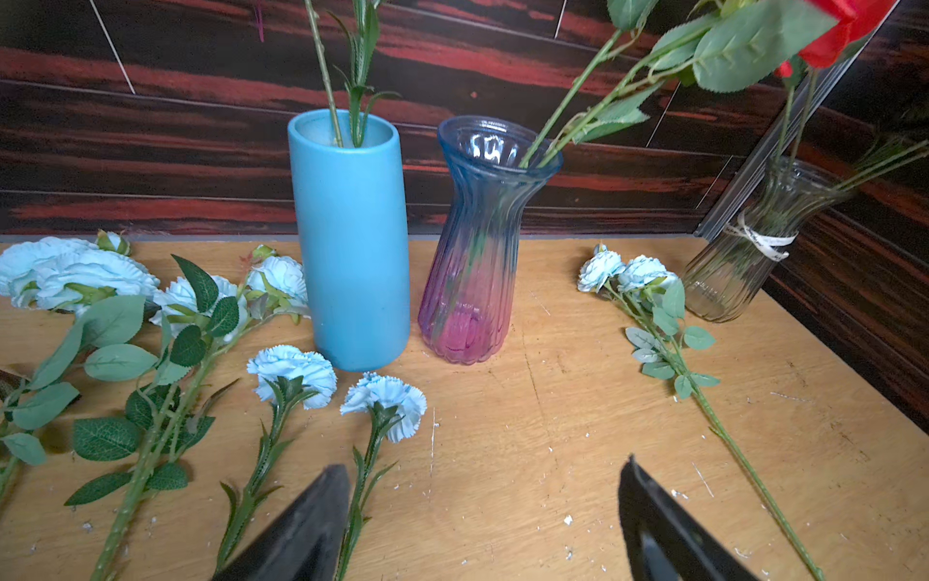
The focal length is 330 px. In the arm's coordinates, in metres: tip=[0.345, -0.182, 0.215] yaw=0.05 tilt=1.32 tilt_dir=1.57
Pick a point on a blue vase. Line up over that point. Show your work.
Blue vase: pixel (351, 241)
Going straight down, the gripper lands: below the picture
Gap right in the picture ≈ -0.082 m
Gap up in the picture ≈ 0.165 m
Picture right, in the arm's axes = (cos(yaw), sin(yaw)) = (cos(0.05), sin(0.05)) = (0.999, 0.050)
Picture up, in the arm's axes = (-sin(yaw), cos(yaw)) = (-0.050, 0.999)
Move = gap right × picture right + gap up × picture up = -0.082 × (0.999, 0.050) + 0.165 × (-0.050, 0.999) = (-0.090, 0.161) m
New position = tip + move = (0.345, -0.182) + (-0.090, 0.161) = (0.255, -0.021) m
Length of the move = √((-0.090)² + 0.161²) = 0.184 m
Lined up already (within 0.02 m)? 0.184 ≥ 0.02, so no
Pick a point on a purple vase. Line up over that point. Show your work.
Purple vase: pixel (467, 281)
Going straight down, the gripper lands: below the picture
Gap right in the picture ≈ 0.012 m
Gap up in the picture ≈ 0.193 m
Picture right, in the arm's axes = (cos(yaw), sin(yaw)) = (cos(0.05), sin(0.05)) = (0.999, 0.050)
Picture up, in the arm's axes = (-sin(yaw), cos(yaw)) = (-0.050, 0.999)
Move = gap right × picture right + gap up × picture up = 0.012 × (0.999, 0.050) + 0.193 × (-0.050, 0.999) = (0.002, 0.193) m
New position = tip + move = (0.345, -0.182) + (0.002, 0.193) = (0.347, 0.011) m
Length of the move = √(0.002² + 0.193²) = 0.193 m
Lined up already (within 0.02 m)? 0.193 ≥ 0.02, so no
